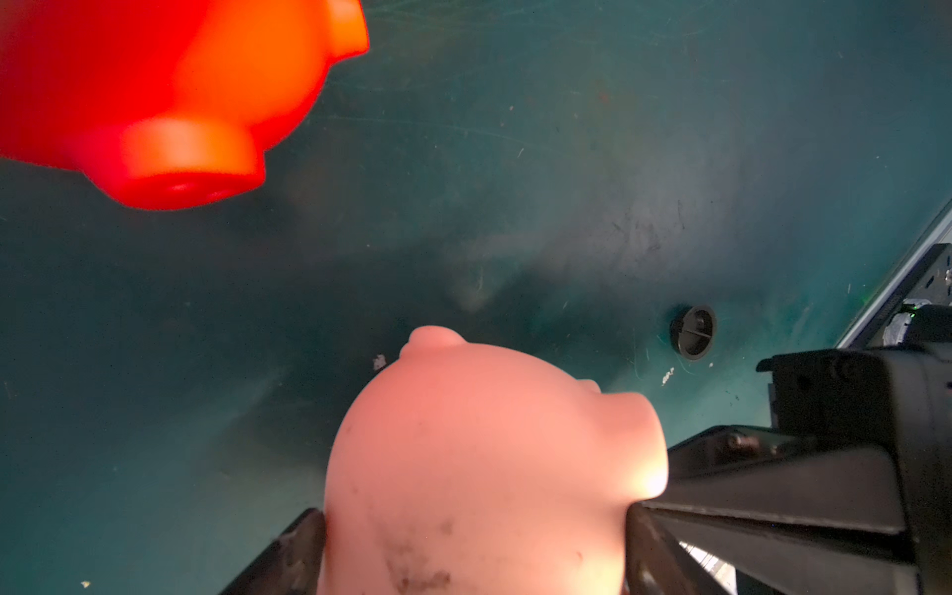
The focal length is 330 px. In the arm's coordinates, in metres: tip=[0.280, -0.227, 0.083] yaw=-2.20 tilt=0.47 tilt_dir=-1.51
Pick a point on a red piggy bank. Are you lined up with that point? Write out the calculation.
Red piggy bank: at (150, 95)
Spot straight below the gripper: (472, 495)
Gap right in the image ≈ -0.059 m
Gap up in the image ≈ 0.091 m
Image right, in the arm's axes = (cos(yaw), sin(yaw)) = (cos(-2.20), sin(-2.20)) = (-0.589, -0.808)
Image up, in the arm's axes = (-sin(yaw), cos(yaw)) = (0.808, -0.589)
Move = gap right × image right + gap up × image up = -0.059 × (-0.589, -0.808) + 0.091 × (0.808, -0.589) = (0.108, -0.006) m
Target = tip + move = (0.280, -0.227) + (0.108, -0.006) = (0.388, -0.233) m
Distance to move = √(0.108² + (-0.006)²) = 0.108 m
Lined up (within 0.02 m)? 0.108 ≥ 0.02, so no
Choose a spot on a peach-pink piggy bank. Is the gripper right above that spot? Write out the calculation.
Peach-pink piggy bank: at (491, 465)
Spot straight below the gripper: (472, 495)
Gap right in the image ≈ 0.000 m
Gap up in the image ≈ 0.017 m
Image right, in the arm's axes = (cos(yaw), sin(yaw)) = (cos(-2.20), sin(-2.20)) = (-0.589, -0.808)
Image up, in the arm's axes = (-sin(yaw), cos(yaw)) = (0.808, -0.589)
Move = gap right × image right + gap up × image up = 0.000 × (-0.589, -0.808) + 0.017 × (0.808, -0.589) = (0.014, -0.010) m
Target = tip + move = (0.280, -0.227) + (0.014, -0.010) = (0.294, -0.237) m
Distance to move = √(0.014² + (-0.010)²) = 0.017 m
Lined up (within 0.02 m)? 0.017 < 0.02, so yes
